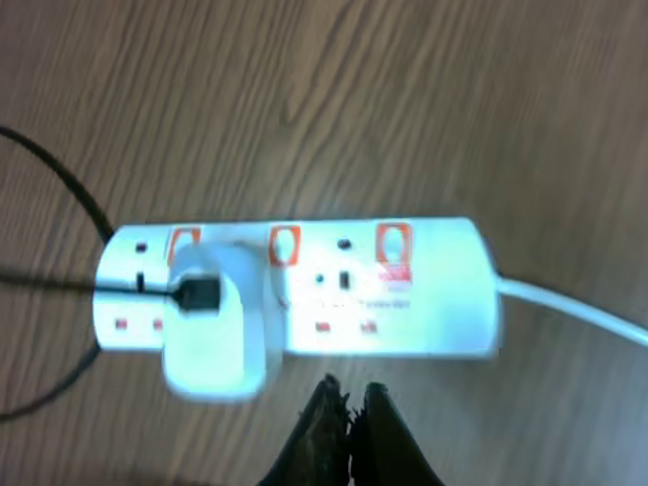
Operator: Please report the distance between the lens and the white adapter at pixel column 213, row 338.
Robot: 0.198m
Operator: Can you tell me whether point column 607, row 40 or point column 113, row 113 is closer to the camera?
Robot: point column 607, row 40
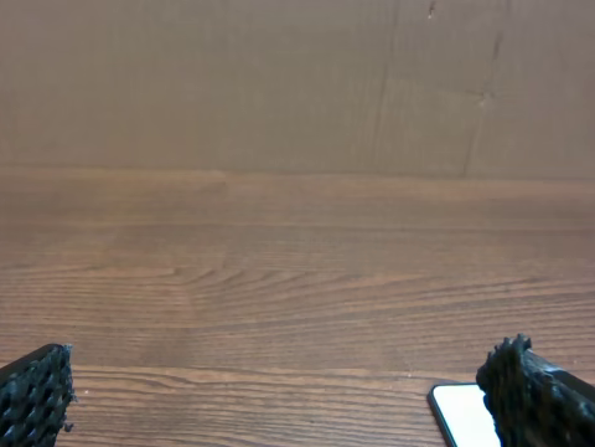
Operator: Please report the distance between the lens and the cardboard wall at pixel column 239, row 86.
Robot: 0.559m
Operator: Can you tell me whether the phone at pixel column 461, row 417 or the wooden table at pixel column 265, row 273 is closer to the camera?
Robot: the phone
